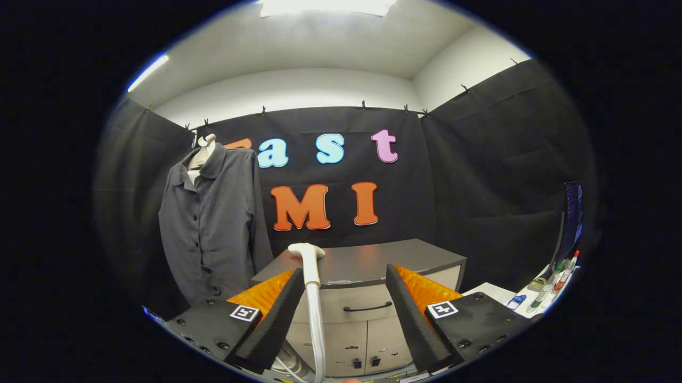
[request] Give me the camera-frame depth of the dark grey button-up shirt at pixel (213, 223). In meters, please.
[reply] 0.42 m.
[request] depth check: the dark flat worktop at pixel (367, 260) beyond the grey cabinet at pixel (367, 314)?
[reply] Yes.
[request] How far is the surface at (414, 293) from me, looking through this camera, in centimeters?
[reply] 9 cm.
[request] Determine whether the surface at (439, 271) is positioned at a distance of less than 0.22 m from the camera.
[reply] No.
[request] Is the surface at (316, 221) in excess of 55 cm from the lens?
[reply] Yes.
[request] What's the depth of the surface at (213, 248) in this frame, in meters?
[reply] 0.40 m.
